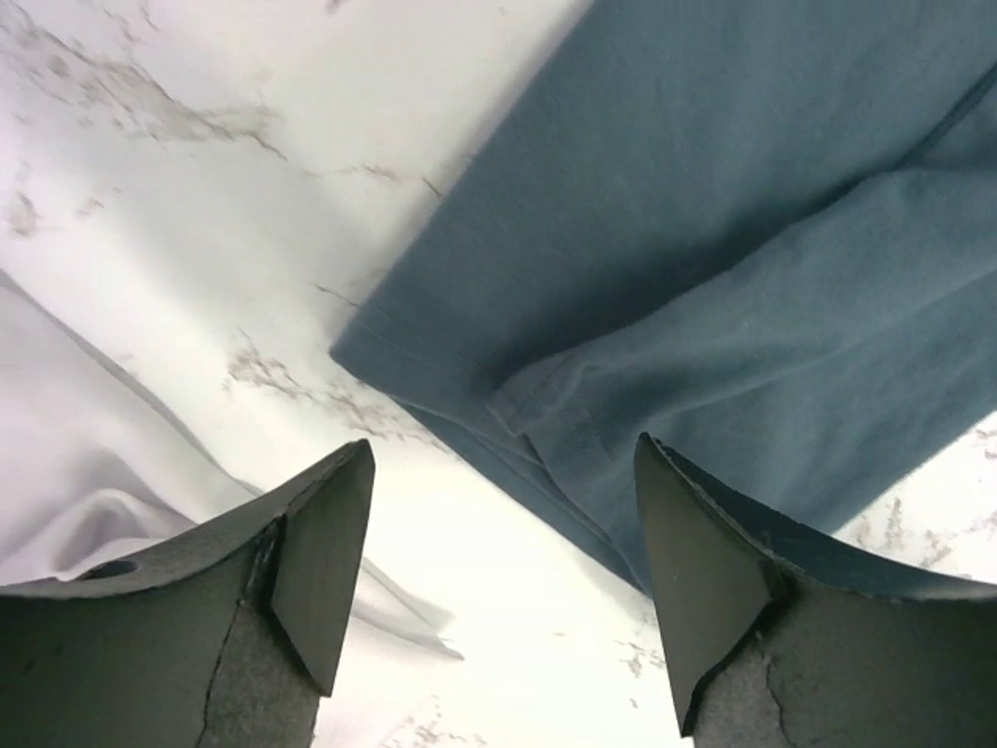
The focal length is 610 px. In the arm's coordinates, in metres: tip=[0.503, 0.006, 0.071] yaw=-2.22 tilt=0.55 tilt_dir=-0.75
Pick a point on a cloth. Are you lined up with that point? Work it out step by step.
Cloth: at (714, 242)
Spot straight below the gripper: (492, 380)
Error right in the image ≈ 0.072 m
Error up in the image ≈ 0.043 m
Image right, in the arm's axes = (cos(yaw), sin(yaw)) = (cos(-2.22), sin(-2.22)) = (-0.605, -0.797)
Image up, in the arm's axes = (-sin(yaw), cos(yaw)) = (0.797, -0.605)
Move = error right * image right + error up * image up = 0.072 * (-0.605, -0.797) + 0.043 * (0.797, -0.605) = (-0.009, -0.083) m
Target = tip + move = (0.503, 0.006) + (-0.009, -0.083) = (0.494, -0.077) m
Distance to move = sqrt((-0.009)^2 + (-0.083)^2) = 0.083 m
Lined up (within 0.02 m)? 0.083 >= 0.02, so no
